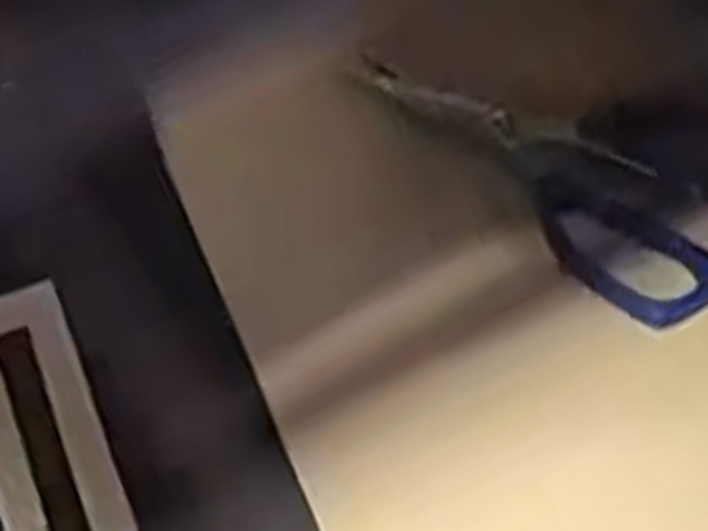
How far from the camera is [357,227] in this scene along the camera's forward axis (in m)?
0.502

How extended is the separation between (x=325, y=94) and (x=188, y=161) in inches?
2.45

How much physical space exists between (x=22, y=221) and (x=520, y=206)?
19.1 cm

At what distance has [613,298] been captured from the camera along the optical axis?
474 millimetres

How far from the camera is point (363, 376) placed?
1.539ft

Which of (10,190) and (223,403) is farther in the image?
(10,190)

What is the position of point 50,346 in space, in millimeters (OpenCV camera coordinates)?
(-111, 30, 485)

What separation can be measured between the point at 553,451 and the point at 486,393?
0.106ft

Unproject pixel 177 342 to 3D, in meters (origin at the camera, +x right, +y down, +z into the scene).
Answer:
(-0.064, 0.028, 0.480)

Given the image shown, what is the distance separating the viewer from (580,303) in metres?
0.475

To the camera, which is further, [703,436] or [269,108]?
[269,108]

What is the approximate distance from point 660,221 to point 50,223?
232mm

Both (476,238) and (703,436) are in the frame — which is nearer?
(703,436)

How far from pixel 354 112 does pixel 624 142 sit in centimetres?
10.9

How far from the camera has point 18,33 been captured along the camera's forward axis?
53.5 centimetres

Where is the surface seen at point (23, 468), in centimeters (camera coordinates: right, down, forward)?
(-11.5, 7.1, 45.8)

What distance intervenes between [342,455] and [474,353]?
0.062 meters

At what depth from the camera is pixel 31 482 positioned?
455 millimetres

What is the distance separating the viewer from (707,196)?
1.609 ft

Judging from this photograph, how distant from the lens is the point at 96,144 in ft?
1.718

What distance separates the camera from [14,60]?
533 millimetres
